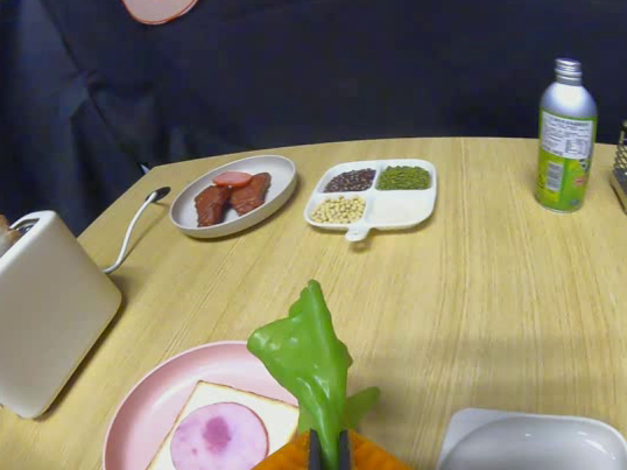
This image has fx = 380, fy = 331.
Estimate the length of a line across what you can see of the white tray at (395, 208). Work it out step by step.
Actual size ≈ 16.3 cm
Opposite edges: (306, 207), (435, 192)
Size in the image = sqrt((435 - 306)^2 + (207 - 192)^2) = 130 px
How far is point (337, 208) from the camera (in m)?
0.456
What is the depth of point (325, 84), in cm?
66.7
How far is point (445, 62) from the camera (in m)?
0.537
